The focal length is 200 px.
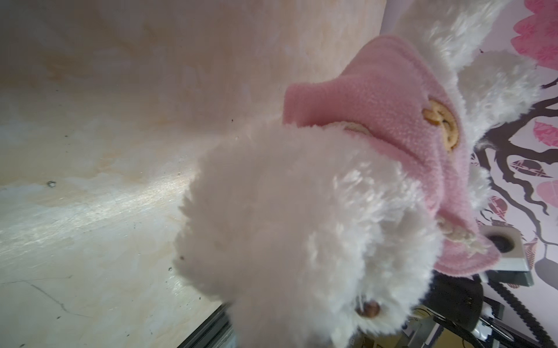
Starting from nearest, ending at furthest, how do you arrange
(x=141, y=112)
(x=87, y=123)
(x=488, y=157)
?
(x=87, y=123) < (x=141, y=112) < (x=488, y=157)

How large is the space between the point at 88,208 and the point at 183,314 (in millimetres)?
174

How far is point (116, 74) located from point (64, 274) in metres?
0.131

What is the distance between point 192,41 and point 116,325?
0.782 feet

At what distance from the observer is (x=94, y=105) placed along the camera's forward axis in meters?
0.122

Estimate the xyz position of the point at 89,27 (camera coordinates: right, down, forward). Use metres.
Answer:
(-0.111, -0.074, 0.111)

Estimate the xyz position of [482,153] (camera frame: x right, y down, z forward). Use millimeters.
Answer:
(557, -31, 540)

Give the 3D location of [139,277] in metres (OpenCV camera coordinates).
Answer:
(-0.130, 0.095, 0.176)

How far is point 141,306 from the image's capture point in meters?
0.185

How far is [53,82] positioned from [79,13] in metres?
0.038

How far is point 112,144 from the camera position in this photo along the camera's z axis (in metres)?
0.134

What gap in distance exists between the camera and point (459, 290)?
0.244 metres

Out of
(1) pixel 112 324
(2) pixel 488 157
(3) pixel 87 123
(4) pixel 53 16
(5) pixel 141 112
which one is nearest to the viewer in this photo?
(4) pixel 53 16

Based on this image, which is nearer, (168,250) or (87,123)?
(87,123)

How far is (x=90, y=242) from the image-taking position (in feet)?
0.458

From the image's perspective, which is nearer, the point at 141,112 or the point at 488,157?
the point at 141,112

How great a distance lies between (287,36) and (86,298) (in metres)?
0.310

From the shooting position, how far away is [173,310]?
220 millimetres

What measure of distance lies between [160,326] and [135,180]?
0.164m

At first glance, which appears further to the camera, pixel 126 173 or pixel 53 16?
pixel 126 173

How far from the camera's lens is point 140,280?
17.8 cm

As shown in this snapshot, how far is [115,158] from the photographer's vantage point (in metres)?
0.138

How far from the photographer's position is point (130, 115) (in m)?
0.138
